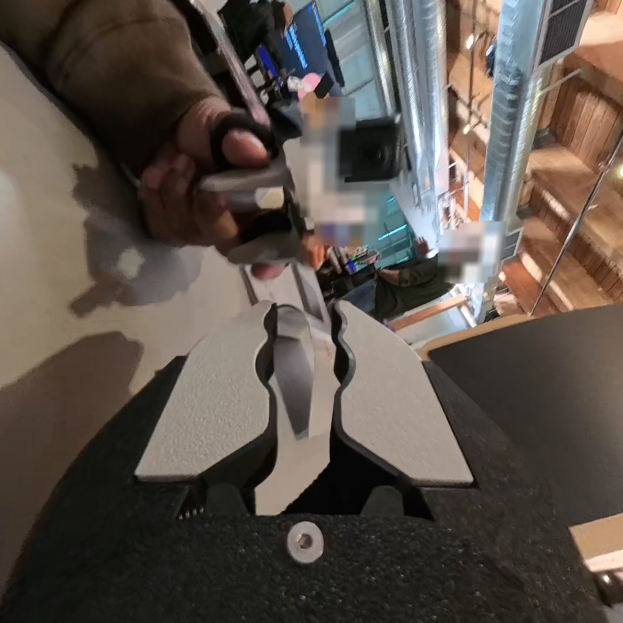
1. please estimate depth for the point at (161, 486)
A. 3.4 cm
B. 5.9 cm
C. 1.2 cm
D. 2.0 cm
B
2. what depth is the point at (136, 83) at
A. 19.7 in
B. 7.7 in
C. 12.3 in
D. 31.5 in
B
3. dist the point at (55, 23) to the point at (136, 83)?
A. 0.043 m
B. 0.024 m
A
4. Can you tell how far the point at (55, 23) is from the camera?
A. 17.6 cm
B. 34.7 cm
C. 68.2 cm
A
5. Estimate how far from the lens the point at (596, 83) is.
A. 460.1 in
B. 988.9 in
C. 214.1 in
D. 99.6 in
D
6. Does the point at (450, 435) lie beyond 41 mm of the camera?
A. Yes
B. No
A
